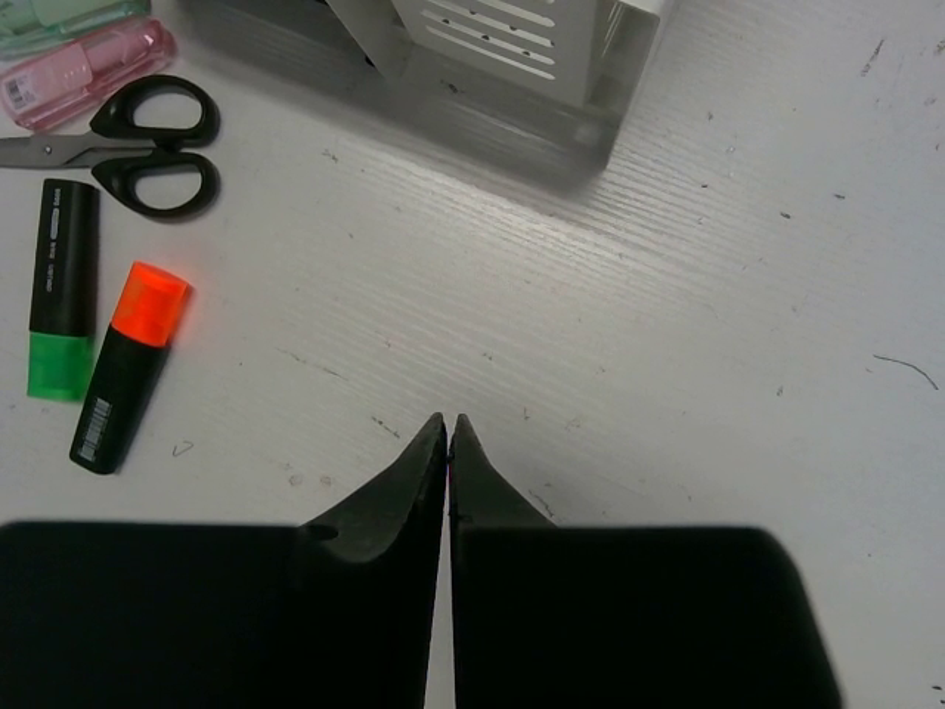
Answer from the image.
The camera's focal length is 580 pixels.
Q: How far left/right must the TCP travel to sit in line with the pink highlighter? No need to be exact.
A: Probably 191 mm left.
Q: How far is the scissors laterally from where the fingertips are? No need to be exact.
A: About 160 mm left.
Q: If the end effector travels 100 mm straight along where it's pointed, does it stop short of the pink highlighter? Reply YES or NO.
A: YES.
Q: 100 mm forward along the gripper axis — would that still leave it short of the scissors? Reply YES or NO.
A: YES.
